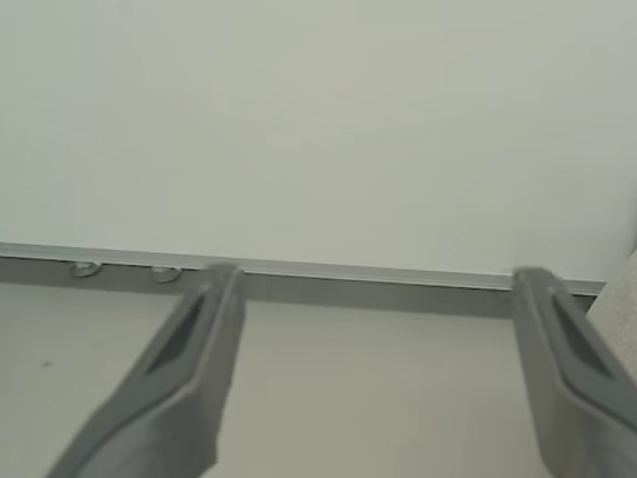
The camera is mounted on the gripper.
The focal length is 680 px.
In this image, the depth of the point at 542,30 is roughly 60.8 centimetres.
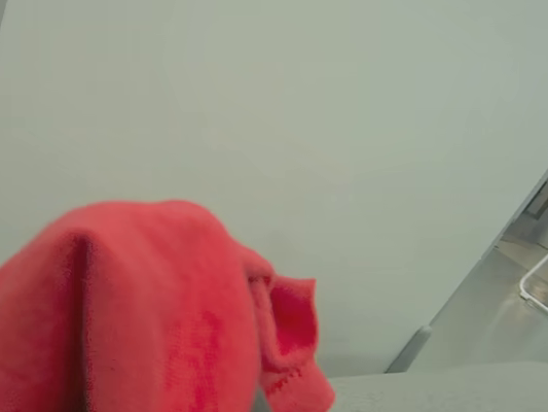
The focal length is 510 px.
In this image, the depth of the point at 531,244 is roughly 397.9 centimetres.
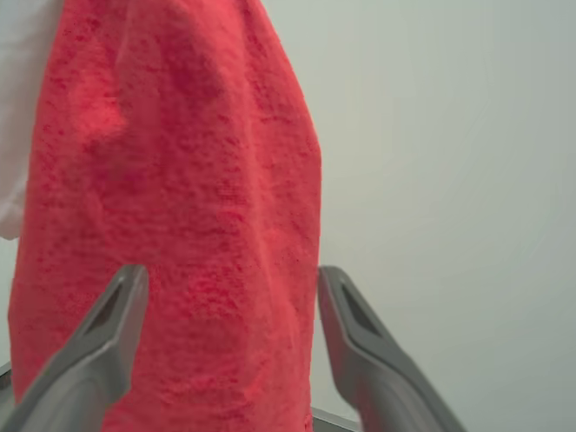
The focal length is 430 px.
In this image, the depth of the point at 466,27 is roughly 56.2 centimetres.
